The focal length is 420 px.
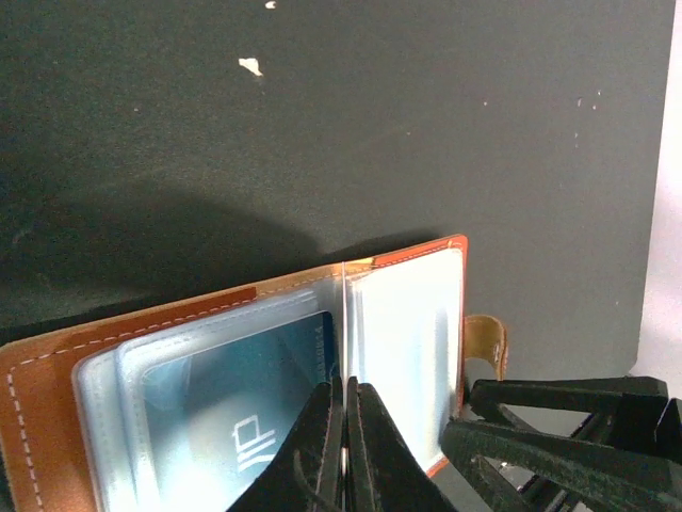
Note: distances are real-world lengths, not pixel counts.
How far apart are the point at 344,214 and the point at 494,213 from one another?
10.3 centimetres

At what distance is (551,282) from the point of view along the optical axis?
0.272 m

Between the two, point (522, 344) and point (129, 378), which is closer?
point (129, 378)

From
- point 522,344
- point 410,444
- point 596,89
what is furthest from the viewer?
point 596,89

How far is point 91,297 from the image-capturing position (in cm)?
8.9

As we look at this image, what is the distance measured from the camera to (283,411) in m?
0.113

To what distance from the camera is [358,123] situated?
137 millimetres

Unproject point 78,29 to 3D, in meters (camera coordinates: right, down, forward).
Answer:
(-0.052, -0.046, 0.082)

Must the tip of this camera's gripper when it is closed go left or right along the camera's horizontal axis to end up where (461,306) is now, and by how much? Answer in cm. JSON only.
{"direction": "right", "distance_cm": 5.0}

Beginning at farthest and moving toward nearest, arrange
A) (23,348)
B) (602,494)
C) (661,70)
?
(661,70), (602,494), (23,348)

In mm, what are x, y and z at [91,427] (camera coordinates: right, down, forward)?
(-50, 34, 83)

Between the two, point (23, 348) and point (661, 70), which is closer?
point (23, 348)

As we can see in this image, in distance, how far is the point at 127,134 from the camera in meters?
0.090

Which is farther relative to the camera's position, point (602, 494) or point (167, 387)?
point (602, 494)

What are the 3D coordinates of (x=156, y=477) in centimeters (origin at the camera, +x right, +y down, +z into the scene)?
(-4.1, 4.8, 9.1)

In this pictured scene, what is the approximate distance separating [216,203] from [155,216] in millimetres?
16

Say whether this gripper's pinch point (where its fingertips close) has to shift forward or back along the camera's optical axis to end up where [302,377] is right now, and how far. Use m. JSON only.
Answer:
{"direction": "forward", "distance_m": 0.021}

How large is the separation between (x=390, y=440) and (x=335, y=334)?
6.1 cm

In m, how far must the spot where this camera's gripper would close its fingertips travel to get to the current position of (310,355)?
0.025

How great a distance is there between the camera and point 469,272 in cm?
19.7

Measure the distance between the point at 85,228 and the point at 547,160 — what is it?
9.53 inches

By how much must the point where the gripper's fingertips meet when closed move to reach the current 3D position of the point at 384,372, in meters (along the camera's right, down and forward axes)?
(0.014, 0.006, 0.048)

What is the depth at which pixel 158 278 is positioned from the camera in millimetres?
99

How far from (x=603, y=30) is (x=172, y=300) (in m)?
0.336

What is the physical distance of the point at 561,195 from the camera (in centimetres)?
26.6

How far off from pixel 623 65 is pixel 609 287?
185mm

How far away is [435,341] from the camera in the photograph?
0.536 ft
